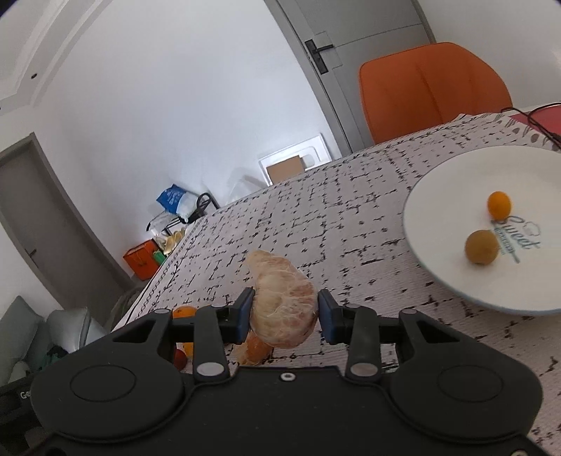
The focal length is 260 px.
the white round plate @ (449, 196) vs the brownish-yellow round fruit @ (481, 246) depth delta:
6.7 cm
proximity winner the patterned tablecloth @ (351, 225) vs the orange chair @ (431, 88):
the patterned tablecloth
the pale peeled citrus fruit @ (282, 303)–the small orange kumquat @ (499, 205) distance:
19.7 cm
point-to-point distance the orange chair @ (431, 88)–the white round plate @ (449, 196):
59.5 cm
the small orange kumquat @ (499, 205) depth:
16.8 cm
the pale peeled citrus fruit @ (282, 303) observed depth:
11.6 cm
